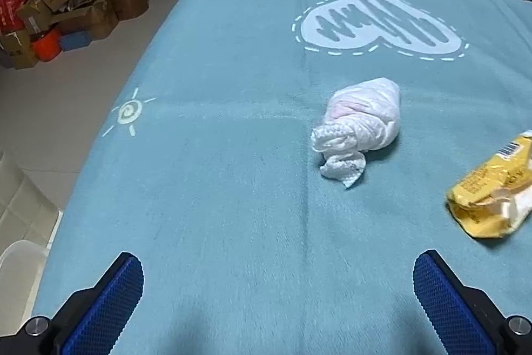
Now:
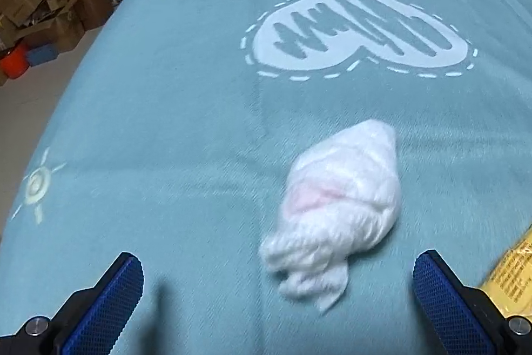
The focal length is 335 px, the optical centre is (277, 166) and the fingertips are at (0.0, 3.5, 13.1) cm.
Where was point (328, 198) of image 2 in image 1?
[354, 111]
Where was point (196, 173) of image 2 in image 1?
[262, 105]
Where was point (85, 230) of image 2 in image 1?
[175, 139]
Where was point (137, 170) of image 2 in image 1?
[217, 102]
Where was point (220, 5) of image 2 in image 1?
[272, 0]
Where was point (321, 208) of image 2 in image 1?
[349, 116]
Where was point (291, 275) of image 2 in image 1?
[329, 158]
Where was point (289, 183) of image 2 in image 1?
[329, 105]
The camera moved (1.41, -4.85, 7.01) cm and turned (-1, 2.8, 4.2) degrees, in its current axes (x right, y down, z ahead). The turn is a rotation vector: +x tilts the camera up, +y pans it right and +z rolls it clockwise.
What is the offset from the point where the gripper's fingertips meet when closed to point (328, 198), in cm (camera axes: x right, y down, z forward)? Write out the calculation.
Match in image 1: (354, 111)
Lens distortion: small
Without the rotation = (354, 111) rotated by (1, -2.8, -4.2) degrees = (333, 101)
Shift in y = 101 - 198 = -97 px
Pixels from centre = 101 - 166 = -65 px
Depth = (focal length * move down - pixels from centre * move ahead) / shift = (335 * (-4.85) - (-65) * 7.01) / (-97) = (-1624.75 - (-455.65)) / (-97) = -1169.1 / (-97) = 12.1 cm
Right of the camera = (x - centre x) * depth / focal length = (328 - 277) * 12.1 / 335 = 1.8 cm
Down from the camera = (y - centre y) * depth / focal length = (198 - 166) * 12.1 / 335 = 1.2 cm
Offset = (right, down, depth) - fingertips = (1.8, 1.2, 12.1) - (0.0, 3.5, 13.1) = (1.8, -2.3, -1.0) cm
Between the fingers? no
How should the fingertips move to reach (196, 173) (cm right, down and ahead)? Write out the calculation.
Match in image 1: (262, 105)
Lens distortion: small
Without the rotation = (262, 105) rotated by (1, -2.8, -4.2) degrees = (241, 101)
Shift in y = 101 - 173 = -72 px
Pixels from centre = 101 - 166 = -65 px
Depth = (focal length * move down - pixels from centre * move ahead) / shift = (335 * (-4.85) - (-65) * 7.01) / (-72) = (-1624.75 - (-455.65)) / (-72) = -1169.1 / (-72) = 16.2 cm
Right of the camera = (x - centre x) * depth / focal length = (196 - 277) * 16.2 / 335 = -3.9 cm
Down from the camera = (y - centre y) * depth / focal length = (173 - 166) * 16.2 / 335 = 0.3 cm
Offset = (right, down, depth) - fingertips = (-3.9, 0.3, 16.2) - (0.0, 3.5, 13.1) = (-3.9, -3.2, 3.1) cm
Between the fingers? no
